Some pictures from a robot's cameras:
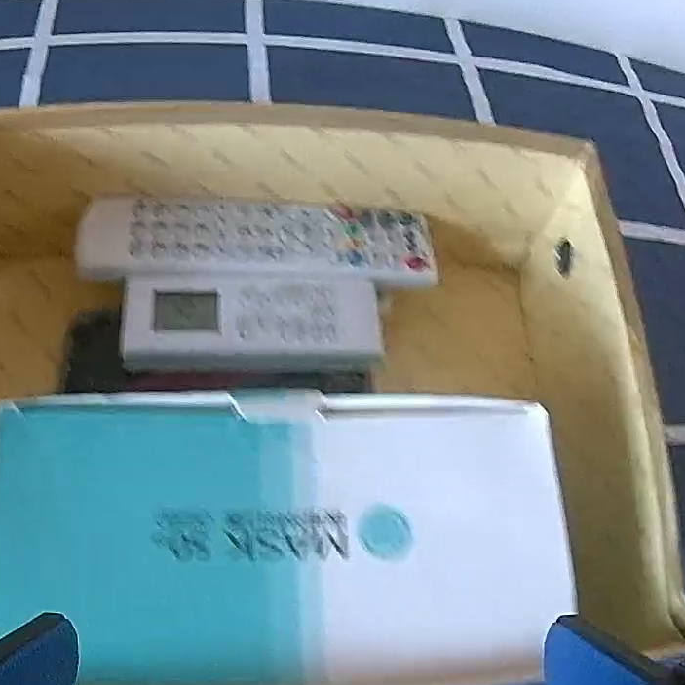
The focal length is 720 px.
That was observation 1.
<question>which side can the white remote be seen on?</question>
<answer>left</answer>
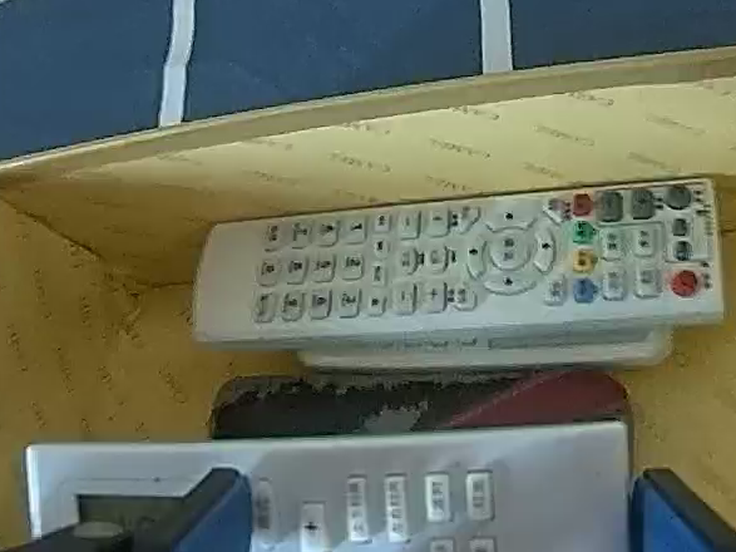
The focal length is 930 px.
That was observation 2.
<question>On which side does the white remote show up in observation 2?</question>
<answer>right</answer>
